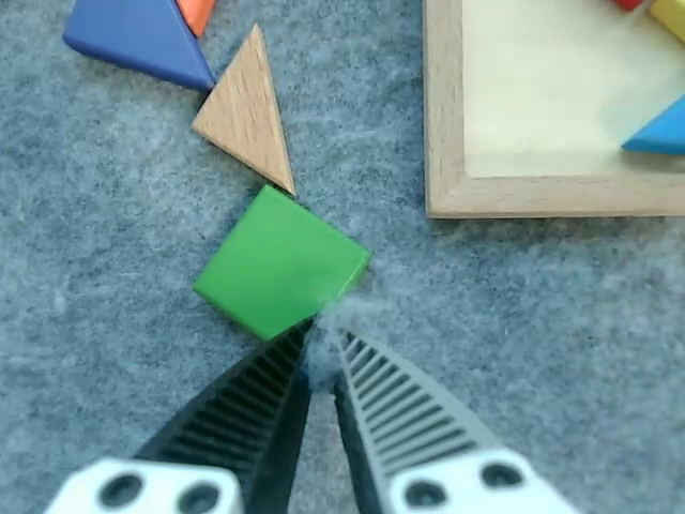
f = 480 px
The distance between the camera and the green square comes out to 129mm.
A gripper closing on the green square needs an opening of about 33mm.
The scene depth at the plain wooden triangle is 134mm.
